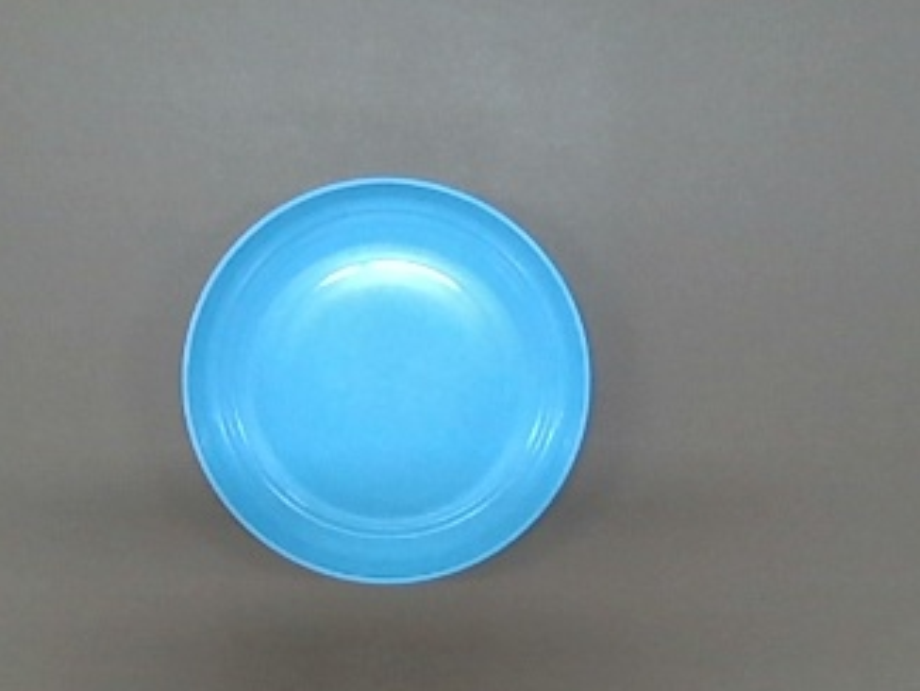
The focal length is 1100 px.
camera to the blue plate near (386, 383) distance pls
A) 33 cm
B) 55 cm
B) 55 cm

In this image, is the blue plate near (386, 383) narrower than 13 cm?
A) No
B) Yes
A) No

